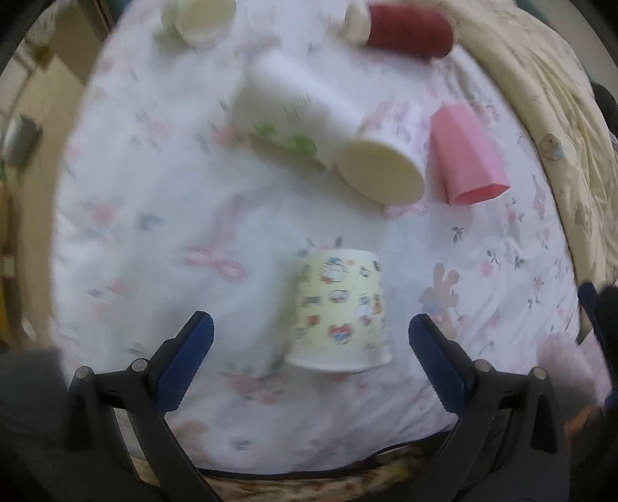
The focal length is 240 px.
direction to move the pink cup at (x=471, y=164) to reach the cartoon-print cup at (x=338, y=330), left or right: left
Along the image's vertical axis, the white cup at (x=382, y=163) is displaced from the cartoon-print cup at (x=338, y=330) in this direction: up.
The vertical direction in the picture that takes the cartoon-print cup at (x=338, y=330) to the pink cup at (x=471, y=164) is up.
